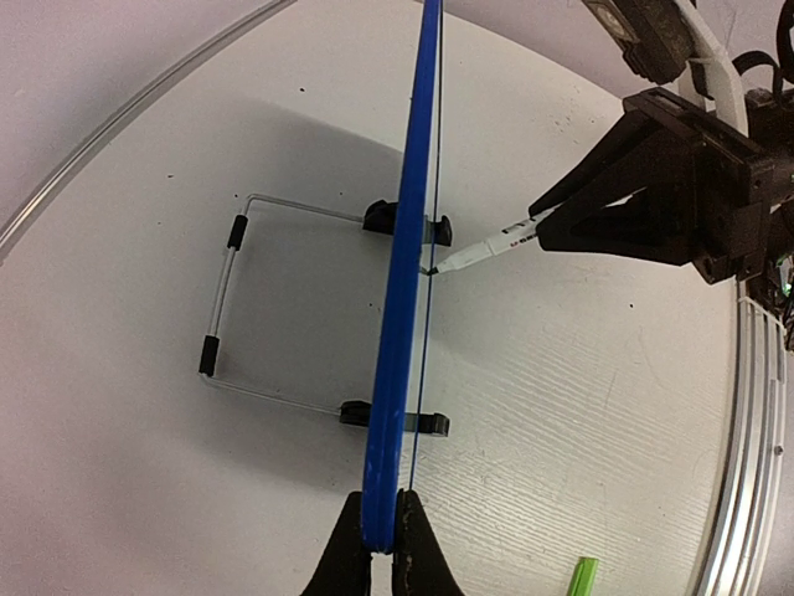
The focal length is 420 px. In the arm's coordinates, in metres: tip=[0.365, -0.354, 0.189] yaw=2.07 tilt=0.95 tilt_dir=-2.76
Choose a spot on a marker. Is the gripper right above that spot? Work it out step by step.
Marker: pixel (519, 232)
Going straight down, the gripper lands at: (346, 501)
Offset right in the picture ≈ 0.071 m
Offset up in the picture ≈ 0.118 m
Picture right, in the arm's axes = (cos(yaw), sin(yaw)) = (cos(2.07), sin(2.07)) = (-0.479, 0.878)
Picture up, in the arm's axes = (-sin(yaw), cos(yaw)) = (-0.878, -0.479)
Move = offset right × picture right + offset up × picture up = 0.071 × (-0.479, 0.878) + 0.118 × (-0.878, -0.479) = (-0.138, 0.006) m
Target = tip + move = (0.365, -0.354) + (-0.138, 0.006) = (0.227, -0.348) m
Length of the move = √((-0.138)² + 0.006²) = 0.138 m
Lined up (within 0.02 m)? 0.138 ≥ 0.02, so no
